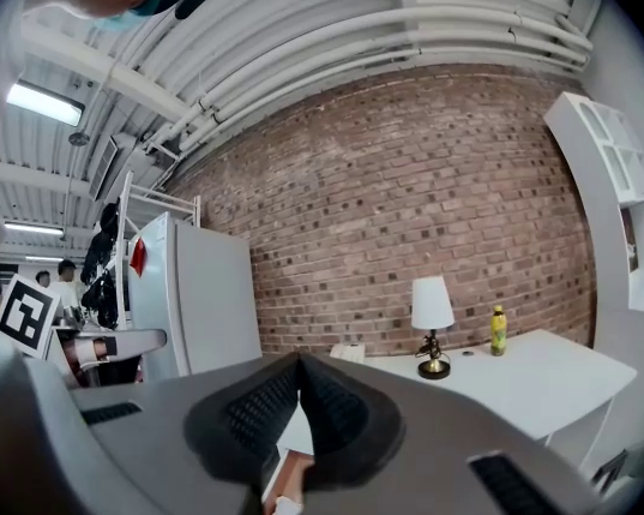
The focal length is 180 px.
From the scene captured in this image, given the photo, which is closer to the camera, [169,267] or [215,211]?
[169,267]

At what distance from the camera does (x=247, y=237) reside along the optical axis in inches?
46.21

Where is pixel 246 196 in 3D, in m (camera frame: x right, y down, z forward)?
(-0.539, -0.448, 1.210)

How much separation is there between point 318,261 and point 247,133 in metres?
1.255

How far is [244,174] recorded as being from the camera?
124.1cm

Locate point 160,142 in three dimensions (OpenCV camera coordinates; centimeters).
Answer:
(-141.8, -106.2, 111.0)

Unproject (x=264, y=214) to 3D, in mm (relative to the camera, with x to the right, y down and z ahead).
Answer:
(-377, -289, 1147)

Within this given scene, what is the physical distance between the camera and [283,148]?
115.6 cm

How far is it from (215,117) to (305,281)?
142.9 cm

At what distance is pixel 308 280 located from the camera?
1.019 m

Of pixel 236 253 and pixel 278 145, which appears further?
pixel 278 145

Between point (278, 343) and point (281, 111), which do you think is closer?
point (278, 343)

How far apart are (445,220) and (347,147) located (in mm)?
696

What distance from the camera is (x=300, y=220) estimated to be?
1.065m

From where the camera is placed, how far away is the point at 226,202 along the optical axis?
1.271 meters

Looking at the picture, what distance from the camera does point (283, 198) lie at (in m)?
1.113

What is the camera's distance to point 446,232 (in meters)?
0.830

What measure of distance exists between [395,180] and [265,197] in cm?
80.9

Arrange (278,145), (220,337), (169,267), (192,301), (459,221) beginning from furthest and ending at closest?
1. (278,145)
2. (459,221)
3. (220,337)
4. (192,301)
5. (169,267)

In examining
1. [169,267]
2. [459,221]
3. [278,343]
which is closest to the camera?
[169,267]

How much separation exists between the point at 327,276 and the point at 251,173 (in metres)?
0.944

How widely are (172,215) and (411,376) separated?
1.849 metres

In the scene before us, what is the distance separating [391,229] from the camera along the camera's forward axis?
0.912 metres
